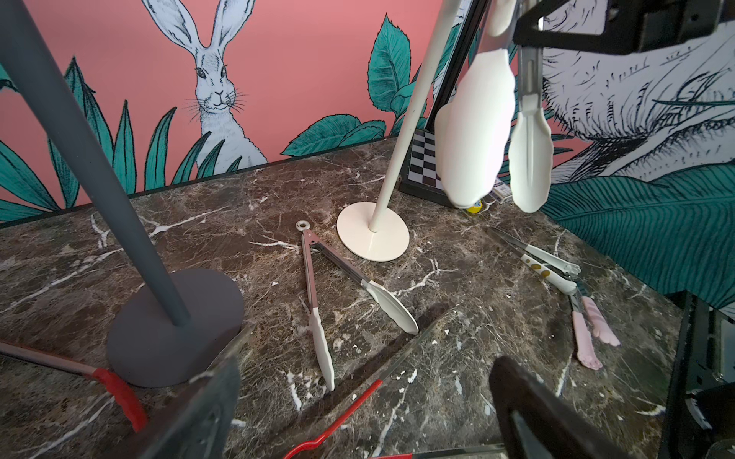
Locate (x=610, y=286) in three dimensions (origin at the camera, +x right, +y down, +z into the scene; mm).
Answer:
(504, 121, 518)

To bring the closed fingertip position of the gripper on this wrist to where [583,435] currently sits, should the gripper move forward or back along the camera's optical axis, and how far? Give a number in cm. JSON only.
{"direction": "back", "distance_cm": 3.5}

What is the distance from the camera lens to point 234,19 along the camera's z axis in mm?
407

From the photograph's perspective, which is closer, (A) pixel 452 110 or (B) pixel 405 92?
(A) pixel 452 110

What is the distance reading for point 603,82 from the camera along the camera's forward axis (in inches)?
21.93

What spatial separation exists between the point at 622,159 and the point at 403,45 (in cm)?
56.0

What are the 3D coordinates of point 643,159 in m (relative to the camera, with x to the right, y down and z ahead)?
(0.601, -0.125, 0.545)

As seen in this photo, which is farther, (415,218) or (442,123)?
(415,218)

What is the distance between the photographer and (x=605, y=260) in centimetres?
57.2

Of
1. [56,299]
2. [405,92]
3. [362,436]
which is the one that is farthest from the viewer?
[405,92]

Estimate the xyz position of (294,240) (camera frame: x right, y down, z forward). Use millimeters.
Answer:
(-113, 27, 437)

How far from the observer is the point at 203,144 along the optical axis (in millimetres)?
486

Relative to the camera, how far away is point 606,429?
1.089 ft

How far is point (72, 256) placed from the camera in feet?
1.120

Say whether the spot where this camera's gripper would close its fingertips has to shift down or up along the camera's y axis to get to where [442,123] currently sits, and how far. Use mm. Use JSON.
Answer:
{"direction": "up", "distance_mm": 106}

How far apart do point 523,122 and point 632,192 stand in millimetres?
564

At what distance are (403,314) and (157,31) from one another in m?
0.507

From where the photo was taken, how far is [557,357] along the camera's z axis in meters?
0.388

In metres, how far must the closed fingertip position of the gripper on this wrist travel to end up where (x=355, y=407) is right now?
0.201

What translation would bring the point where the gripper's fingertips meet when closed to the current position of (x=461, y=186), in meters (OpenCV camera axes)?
(0.056, -0.069, 0.047)

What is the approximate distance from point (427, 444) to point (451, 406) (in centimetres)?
5.1

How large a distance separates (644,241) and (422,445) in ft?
2.220

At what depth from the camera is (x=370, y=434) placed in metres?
0.280

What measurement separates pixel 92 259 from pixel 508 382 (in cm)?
48.4

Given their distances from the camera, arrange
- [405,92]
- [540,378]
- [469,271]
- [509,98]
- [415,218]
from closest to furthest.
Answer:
[509,98] → [540,378] → [469,271] → [415,218] → [405,92]

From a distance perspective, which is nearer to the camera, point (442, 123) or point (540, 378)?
point (442, 123)

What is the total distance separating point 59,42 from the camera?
311mm
